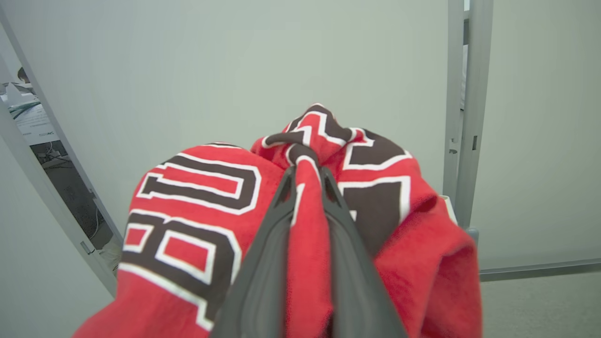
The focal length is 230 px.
the depth at the surface at (555, 70)?
A) 0.975 metres
B) 1.471 metres
C) 0.647 metres
D) 0.429 metres
D)
Range to the surface at (286, 74)?
A) 0.491 metres
B) 0.285 metres
A)
Estimate how far from the lens the surface at (538, 175) is.
A) 0.509 metres
B) 0.291 metres
C) 0.166 metres
A)
Give me the direct distance from the surface at (265, 74) to the surface at (286, 74).
A) 0.071 metres
B) 0.047 metres
B)
The surface at (265, 74) is how far from the camera?
A) 2.348 metres
B) 1.078 metres
C) 5.112 metres
D) 0.495 metres
D)
In this photo, does the surface at (231, 69) lie less than 0.3 metres from the point the shot was taken from?
A) No
B) Yes
A)
